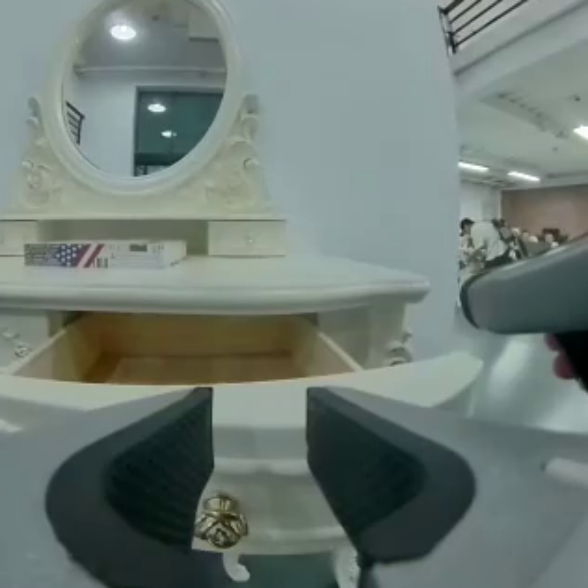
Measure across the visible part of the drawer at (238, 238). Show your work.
True size: about 16.6 cm
Opposite edges: (209, 238), (285, 238)
Size in the image = 285 - 209 = 76 px
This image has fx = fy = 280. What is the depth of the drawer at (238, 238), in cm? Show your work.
Depth = focal length * true size / size in the image = 280 * 16.6 / 76 = 61.2 cm
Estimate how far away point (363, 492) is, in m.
0.071
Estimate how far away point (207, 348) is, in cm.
42.7
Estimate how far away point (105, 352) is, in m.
0.400
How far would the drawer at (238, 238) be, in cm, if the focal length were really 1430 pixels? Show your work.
Depth = focal length * true size / size in the image = 1430 * 16.6 / 76 = 312.3 cm
